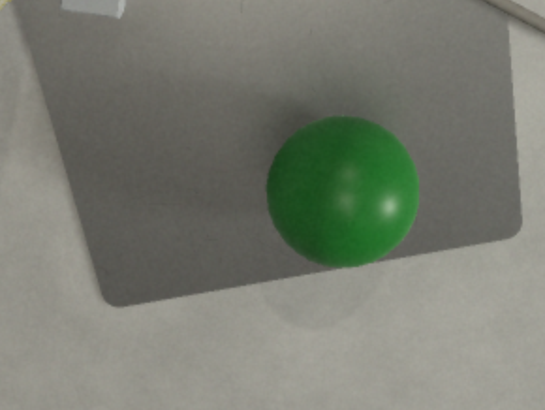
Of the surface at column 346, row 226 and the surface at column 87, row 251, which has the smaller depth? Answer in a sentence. I'd say the surface at column 346, row 226.
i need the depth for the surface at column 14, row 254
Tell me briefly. Approximately 43.2 cm.
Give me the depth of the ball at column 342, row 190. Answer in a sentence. It's roughly 35.5 cm from the lens.
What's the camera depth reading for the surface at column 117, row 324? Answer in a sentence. Its depth is about 45.1 cm.
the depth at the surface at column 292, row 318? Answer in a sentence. It's roughly 45.4 cm from the lens.
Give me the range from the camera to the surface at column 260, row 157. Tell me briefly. Close to 41.6 cm.
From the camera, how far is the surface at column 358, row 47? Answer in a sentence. That's 39.6 cm.
